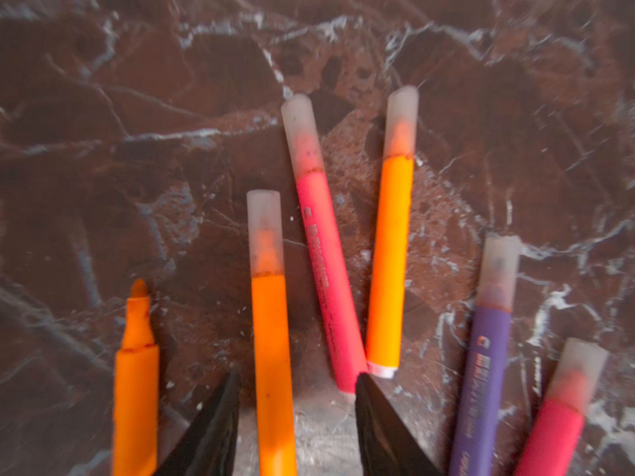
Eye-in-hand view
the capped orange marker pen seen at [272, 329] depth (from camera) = 4.4 inches
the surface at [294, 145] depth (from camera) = 5.0 inches
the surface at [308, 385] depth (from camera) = 5.0 inches
